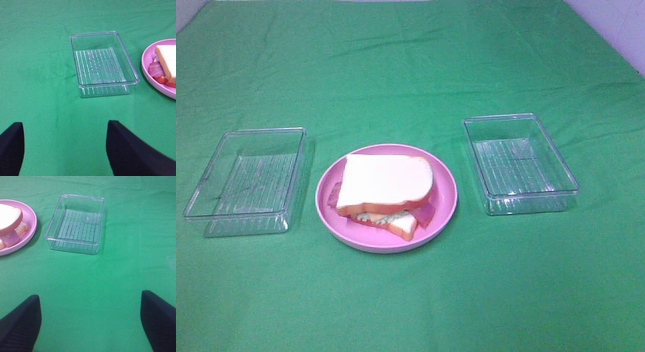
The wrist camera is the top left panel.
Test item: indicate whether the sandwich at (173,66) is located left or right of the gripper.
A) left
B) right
B) right
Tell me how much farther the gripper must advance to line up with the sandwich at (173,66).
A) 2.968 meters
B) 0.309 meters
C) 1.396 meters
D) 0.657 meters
B) 0.309 meters
